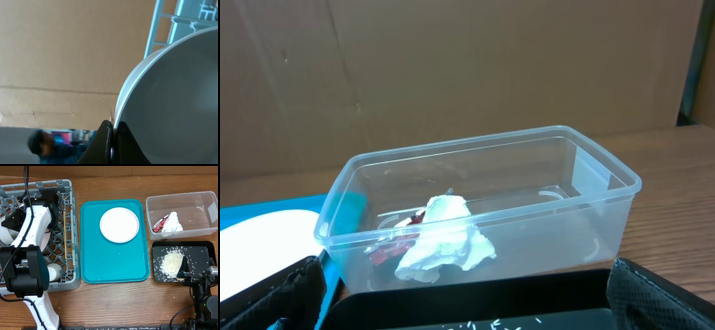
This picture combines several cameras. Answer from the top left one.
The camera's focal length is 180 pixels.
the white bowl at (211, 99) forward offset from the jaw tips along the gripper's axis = 0.043 meters.
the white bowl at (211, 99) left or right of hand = Right.
